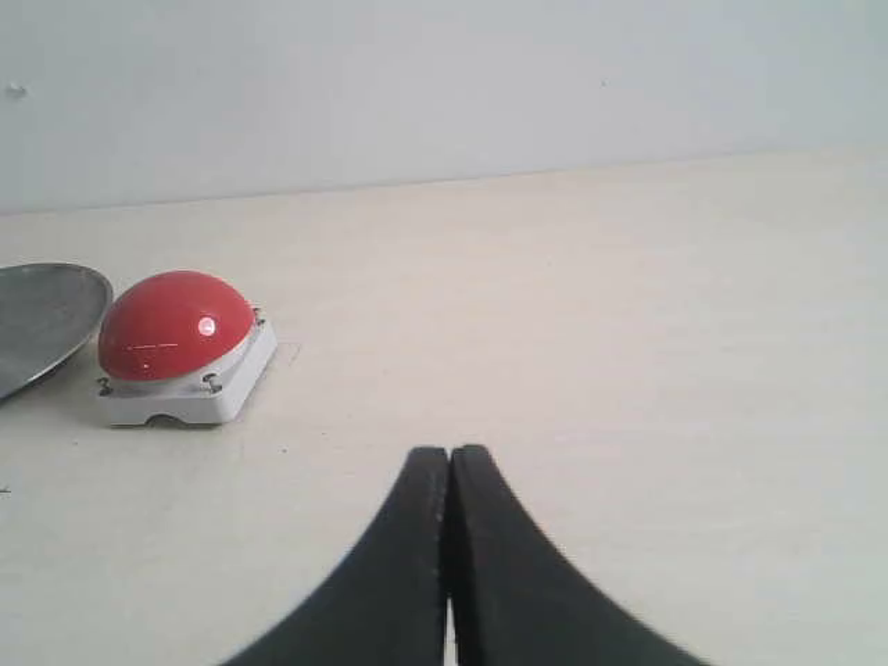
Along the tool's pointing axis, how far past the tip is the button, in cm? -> Moving straight along its axis, the tool tip reaches the level of the button after 26.0 cm.
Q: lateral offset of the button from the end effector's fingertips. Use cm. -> In the left-right direction, the button is displaced from the claw by 14.7 cm to the left.
